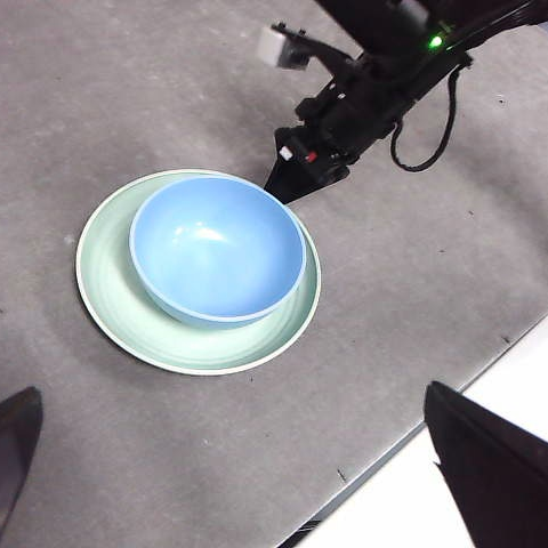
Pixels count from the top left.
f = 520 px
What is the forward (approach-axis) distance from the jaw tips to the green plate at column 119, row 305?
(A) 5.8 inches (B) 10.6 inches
B
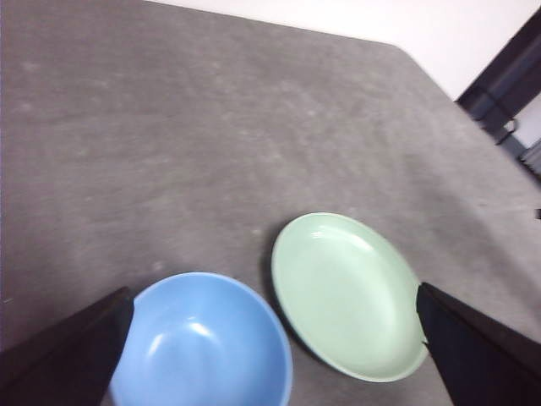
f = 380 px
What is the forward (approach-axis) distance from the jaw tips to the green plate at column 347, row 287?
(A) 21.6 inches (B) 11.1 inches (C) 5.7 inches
B
